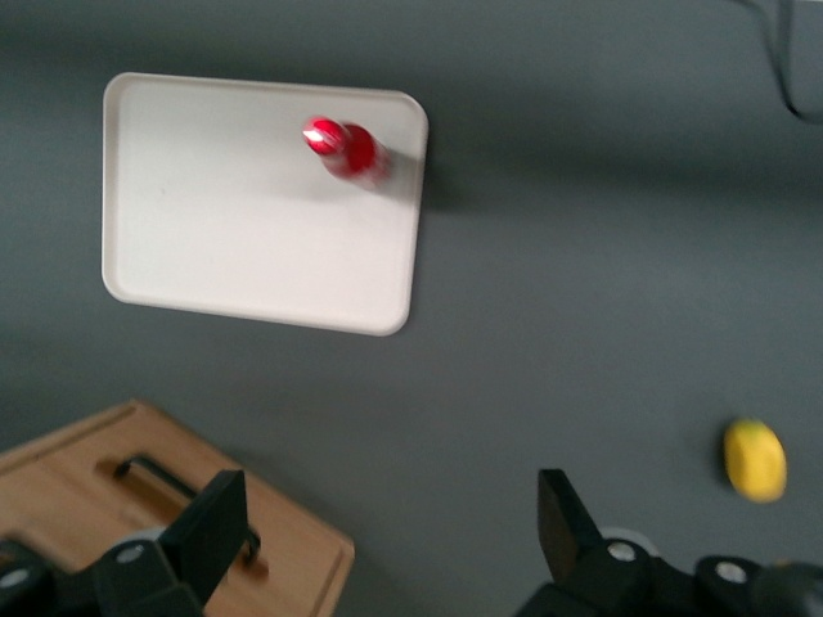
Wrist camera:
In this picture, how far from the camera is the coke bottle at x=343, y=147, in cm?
about 39.4 centimetres
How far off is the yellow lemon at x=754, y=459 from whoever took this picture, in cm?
about 51.3 centimetres
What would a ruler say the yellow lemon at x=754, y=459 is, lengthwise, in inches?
about 3.4 inches
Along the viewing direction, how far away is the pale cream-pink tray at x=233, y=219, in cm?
about 57.7 centimetres
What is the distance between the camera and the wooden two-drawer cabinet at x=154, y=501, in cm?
about 49.5 centimetres
